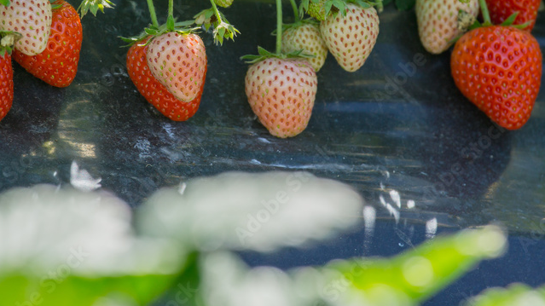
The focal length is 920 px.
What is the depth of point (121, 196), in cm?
32.4
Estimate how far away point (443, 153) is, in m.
0.373
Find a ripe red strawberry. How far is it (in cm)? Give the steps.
Location: (499, 72)
Opposite edges: (478, 28), (524, 124)
Apparent size = √((524 - 478)² + (124 - 28)²) = 106 px
Physical size ≈ 4.4 cm
Depth = focal length × physical size / apparent size = 920 × 4.4 / 106 = 38.2 cm
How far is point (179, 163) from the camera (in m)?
0.340
